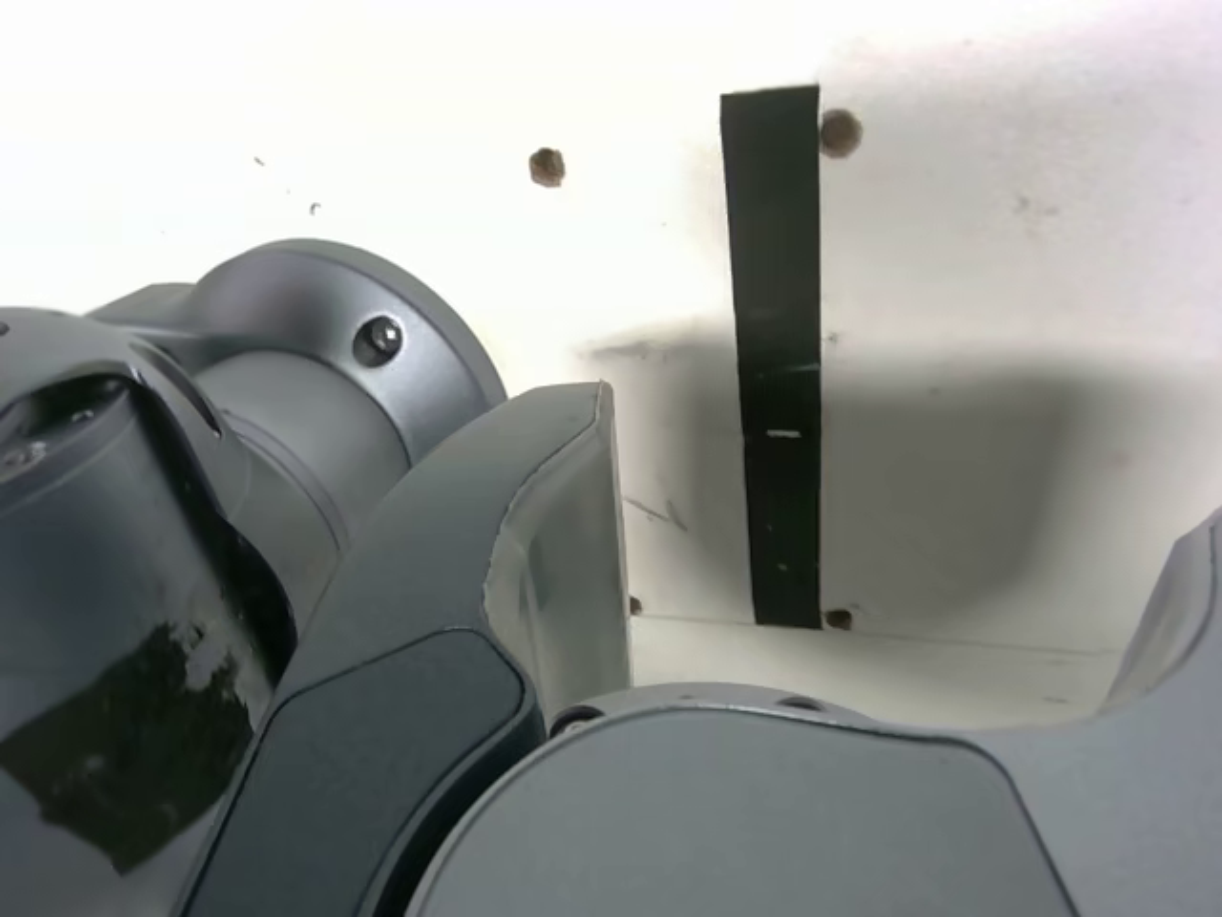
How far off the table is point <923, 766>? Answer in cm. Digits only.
13.3
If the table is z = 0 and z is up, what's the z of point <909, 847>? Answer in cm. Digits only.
13.9
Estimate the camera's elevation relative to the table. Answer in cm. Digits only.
17.1
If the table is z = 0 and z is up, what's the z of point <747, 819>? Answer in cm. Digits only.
13.9
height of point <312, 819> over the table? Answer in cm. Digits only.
14.3
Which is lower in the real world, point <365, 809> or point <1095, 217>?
point <1095, 217>
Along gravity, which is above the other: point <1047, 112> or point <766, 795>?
point <766, 795>
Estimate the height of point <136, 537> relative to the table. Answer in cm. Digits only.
9.8
